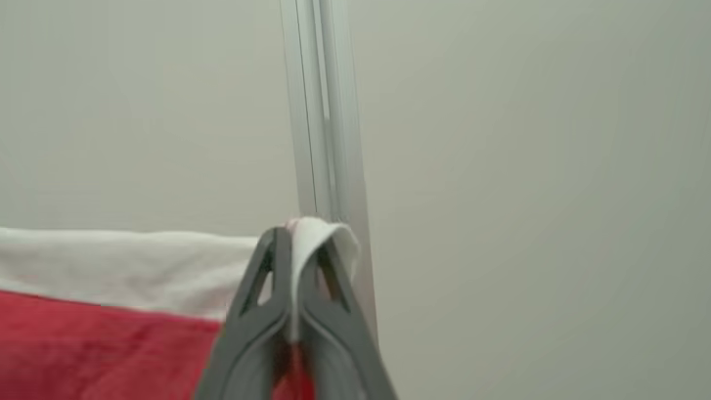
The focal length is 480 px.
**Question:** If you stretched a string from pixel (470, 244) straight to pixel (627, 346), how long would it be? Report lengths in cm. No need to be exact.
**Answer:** 17 centimeters

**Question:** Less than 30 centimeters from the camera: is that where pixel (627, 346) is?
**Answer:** no

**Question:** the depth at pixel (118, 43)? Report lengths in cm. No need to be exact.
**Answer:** 57 centimeters

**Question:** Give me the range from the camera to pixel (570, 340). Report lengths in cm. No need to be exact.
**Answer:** 51 centimeters

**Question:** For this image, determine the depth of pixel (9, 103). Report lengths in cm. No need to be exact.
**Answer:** 60 centimeters

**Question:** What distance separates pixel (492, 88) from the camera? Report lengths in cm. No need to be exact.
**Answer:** 52 centimeters

